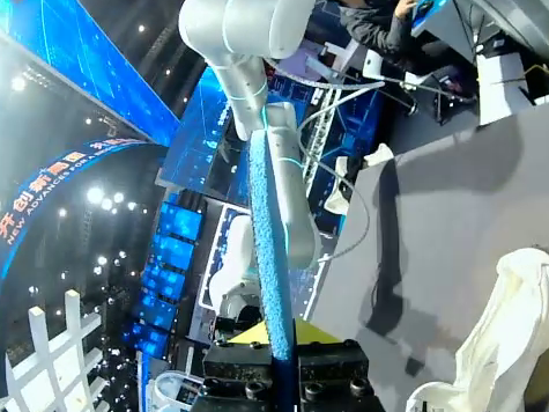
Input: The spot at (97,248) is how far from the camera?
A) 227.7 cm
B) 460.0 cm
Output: B
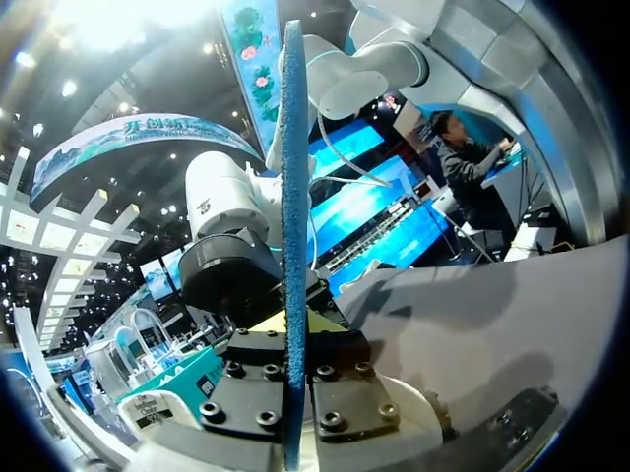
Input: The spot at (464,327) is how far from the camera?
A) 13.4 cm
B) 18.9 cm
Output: B
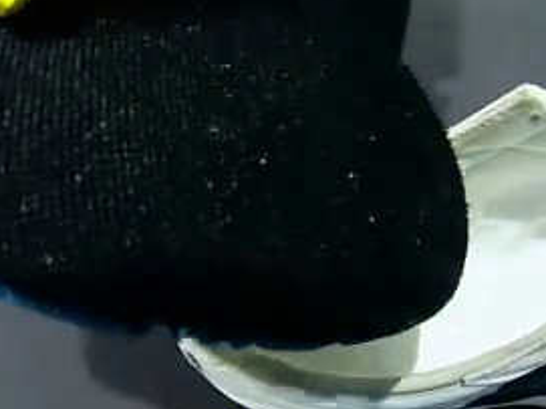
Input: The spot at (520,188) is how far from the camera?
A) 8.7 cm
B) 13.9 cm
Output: B
